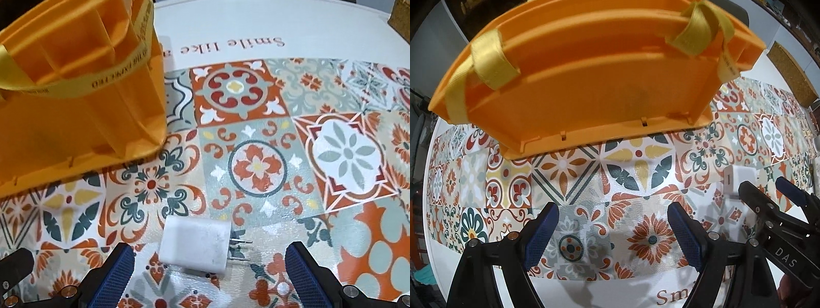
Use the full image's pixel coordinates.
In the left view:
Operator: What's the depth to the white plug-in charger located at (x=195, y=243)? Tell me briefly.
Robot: 145 mm or so.
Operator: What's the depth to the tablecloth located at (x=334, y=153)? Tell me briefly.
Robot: 187 mm or so.
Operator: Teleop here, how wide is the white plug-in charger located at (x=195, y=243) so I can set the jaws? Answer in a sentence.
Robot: It measures about 45 mm.
